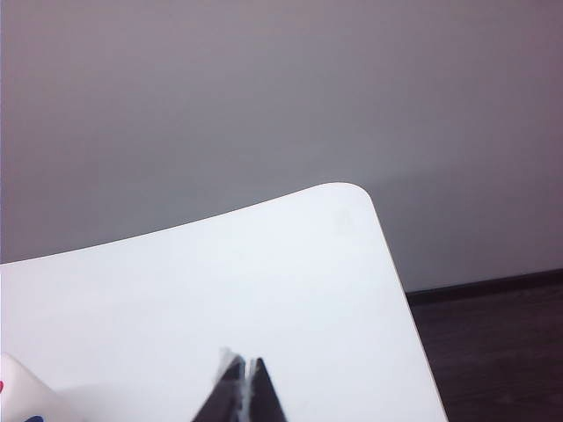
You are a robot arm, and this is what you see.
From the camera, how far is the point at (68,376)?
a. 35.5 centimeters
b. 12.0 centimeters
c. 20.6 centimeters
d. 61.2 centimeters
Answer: a
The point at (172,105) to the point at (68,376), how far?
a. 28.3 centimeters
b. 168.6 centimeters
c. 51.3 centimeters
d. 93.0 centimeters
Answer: c
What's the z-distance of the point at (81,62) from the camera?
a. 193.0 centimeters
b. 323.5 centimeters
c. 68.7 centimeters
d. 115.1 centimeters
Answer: c
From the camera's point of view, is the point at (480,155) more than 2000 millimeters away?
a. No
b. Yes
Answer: a
